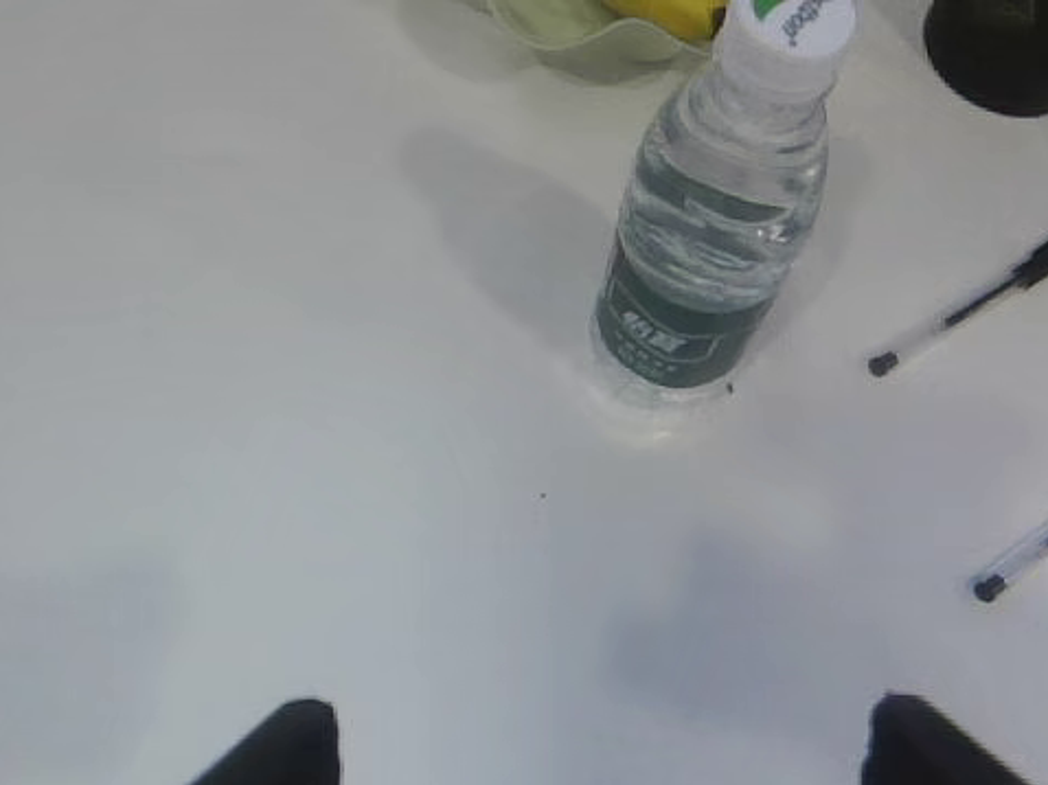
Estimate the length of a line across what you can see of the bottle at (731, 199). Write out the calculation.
True span ≈ 5.6 cm
Edges: (633, 171), (813, 223)
Apparent span = √((813 - 633)² + (223 - 171)²) = 187 px
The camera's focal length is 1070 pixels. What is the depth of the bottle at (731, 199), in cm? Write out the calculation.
Distance = focal length · true span / apparent span = 1070 · 5.6 / 187 = 32.0 cm
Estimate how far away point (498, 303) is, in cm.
42.5
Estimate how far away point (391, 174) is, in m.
0.44
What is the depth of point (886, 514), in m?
0.42
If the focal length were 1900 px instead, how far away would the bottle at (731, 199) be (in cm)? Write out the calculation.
Distance = focal length · true span / apparent span = 1900 · 5.6 / 187 = 56.9 cm
